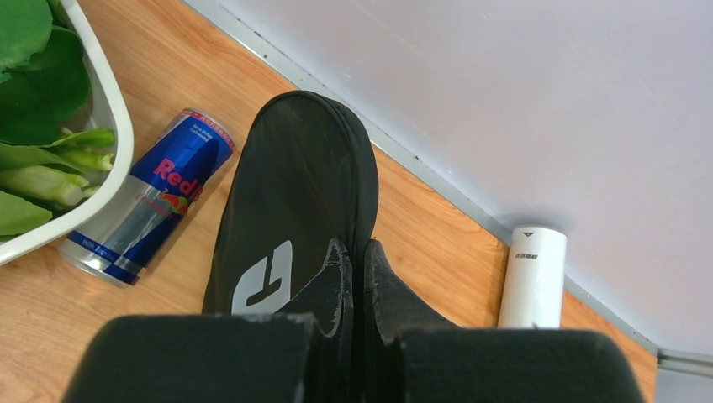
Along the camera's viewing axis, the point at (642,325) is 0.599 m out.
Along the camera's viewing axis, the point at (456,225) is 0.450 m out.
Along the camera's viewing axis, the point at (145,190) is 0.248 m out.
Along the camera's viewing axis, the point at (102,319) is 0.265 m out.
Along the camera's viewing axis, the point at (652,224) is 0.384 m out.
